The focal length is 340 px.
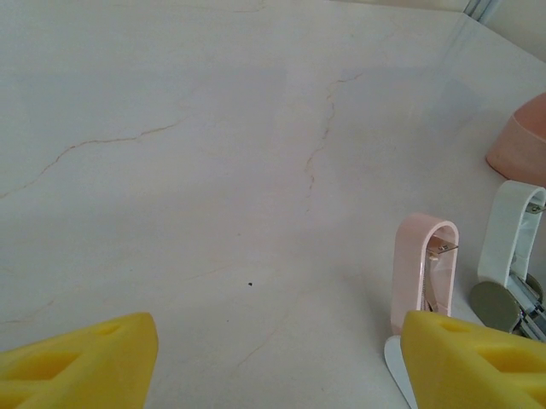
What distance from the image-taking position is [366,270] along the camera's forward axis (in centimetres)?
19.6

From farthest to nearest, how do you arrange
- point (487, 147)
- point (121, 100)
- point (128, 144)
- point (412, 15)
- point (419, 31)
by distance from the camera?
point (412, 15), point (419, 31), point (487, 147), point (121, 100), point (128, 144)

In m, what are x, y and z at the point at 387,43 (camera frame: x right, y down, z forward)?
(0.155, -0.217, 0.451)

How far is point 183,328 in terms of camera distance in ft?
0.501

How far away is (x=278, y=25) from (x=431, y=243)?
1.201ft

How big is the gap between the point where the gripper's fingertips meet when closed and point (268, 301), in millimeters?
79

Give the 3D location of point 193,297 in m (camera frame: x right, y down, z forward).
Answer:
(-0.039, 0.046, 0.163)

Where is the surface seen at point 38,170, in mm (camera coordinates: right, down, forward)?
(-136, -19, 192)

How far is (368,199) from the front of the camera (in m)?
0.237

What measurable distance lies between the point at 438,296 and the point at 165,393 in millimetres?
125

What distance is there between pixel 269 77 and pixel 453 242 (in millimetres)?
241

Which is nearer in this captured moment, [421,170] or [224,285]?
[224,285]

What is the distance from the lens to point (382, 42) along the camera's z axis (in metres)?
0.452

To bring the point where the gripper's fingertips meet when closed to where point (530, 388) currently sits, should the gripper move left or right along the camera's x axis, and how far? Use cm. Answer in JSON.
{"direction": "right", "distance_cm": 4.2}

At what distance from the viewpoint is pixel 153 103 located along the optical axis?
25.7cm

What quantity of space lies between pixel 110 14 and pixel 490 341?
405 millimetres

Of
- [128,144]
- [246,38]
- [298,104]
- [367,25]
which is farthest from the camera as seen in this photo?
[367,25]

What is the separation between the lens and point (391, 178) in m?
0.259

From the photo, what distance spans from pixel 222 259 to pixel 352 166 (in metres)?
0.131

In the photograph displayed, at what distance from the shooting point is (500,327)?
0.180 m

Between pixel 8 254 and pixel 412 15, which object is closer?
pixel 8 254

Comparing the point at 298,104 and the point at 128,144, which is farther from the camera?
the point at 298,104

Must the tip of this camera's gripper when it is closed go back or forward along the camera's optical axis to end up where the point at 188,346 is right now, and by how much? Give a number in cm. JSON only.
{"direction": "forward", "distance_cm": 5.5}

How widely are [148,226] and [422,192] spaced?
0.649 ft

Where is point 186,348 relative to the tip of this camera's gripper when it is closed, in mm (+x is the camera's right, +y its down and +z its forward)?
(-40, 29, 54)

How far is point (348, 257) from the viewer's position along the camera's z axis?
0.656 ft

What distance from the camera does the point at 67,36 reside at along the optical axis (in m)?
0.294
